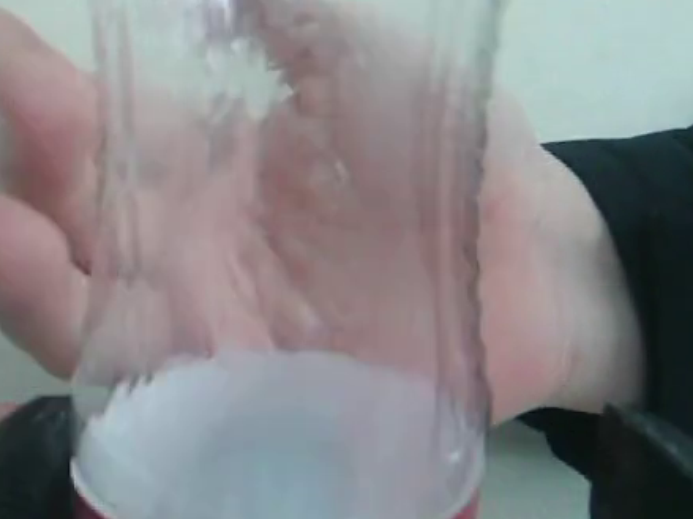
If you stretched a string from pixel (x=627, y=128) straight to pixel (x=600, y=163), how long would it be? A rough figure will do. 13 cm
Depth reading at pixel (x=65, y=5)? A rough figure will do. 24 cm
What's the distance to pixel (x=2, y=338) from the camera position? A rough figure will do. 20 cm
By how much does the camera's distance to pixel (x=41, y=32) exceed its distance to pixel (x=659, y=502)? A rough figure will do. 13 cm
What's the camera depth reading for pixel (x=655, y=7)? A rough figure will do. 34 cm
